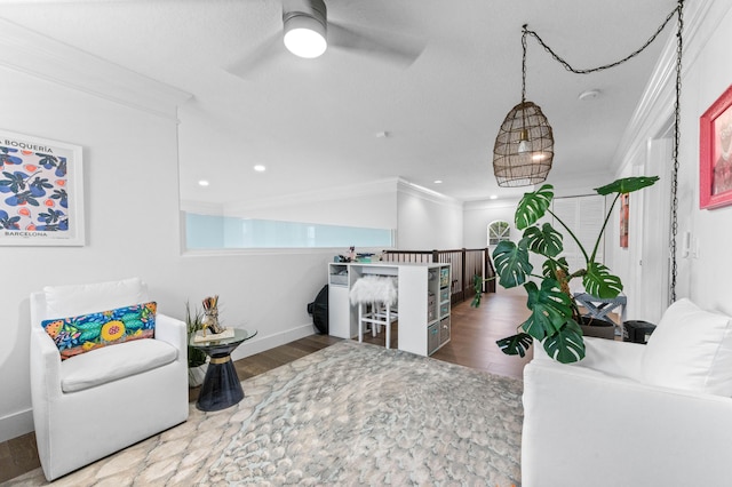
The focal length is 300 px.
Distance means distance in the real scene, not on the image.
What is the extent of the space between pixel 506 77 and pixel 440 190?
4.58 m

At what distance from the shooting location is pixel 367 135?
357 cm

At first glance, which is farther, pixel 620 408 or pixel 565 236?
pixel 565 236

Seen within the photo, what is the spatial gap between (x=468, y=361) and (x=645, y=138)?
2.77 meters

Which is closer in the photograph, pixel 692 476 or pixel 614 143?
pixel 692 476

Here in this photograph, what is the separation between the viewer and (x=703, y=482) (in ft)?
3.16

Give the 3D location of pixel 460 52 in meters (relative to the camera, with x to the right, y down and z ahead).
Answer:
(0.65, -1.31, 2.03)

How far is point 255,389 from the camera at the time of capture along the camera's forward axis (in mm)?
2381

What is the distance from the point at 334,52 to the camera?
6.65 feet

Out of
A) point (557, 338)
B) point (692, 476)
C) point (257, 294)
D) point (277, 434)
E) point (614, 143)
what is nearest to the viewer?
point (692, 476)

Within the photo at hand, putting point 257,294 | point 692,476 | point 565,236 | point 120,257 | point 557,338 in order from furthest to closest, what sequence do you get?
point 565,236, point 257,294, point 120,257, point 557,338, point 692,476

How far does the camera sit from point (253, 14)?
5.59 ft

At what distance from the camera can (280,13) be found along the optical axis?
1720 mm

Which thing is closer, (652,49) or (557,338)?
(557,338)

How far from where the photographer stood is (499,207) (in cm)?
795

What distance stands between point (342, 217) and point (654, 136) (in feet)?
16.2

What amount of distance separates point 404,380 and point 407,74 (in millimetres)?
2488

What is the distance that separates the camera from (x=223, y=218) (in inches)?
148

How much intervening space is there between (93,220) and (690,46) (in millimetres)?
4024

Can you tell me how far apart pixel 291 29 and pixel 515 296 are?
671cm

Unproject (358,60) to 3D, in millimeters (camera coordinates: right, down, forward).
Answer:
(-54, -1322, 2133)

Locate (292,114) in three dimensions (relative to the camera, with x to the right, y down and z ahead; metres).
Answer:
(-0.75, -1.31, 3.02)

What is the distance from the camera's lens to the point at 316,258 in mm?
3908
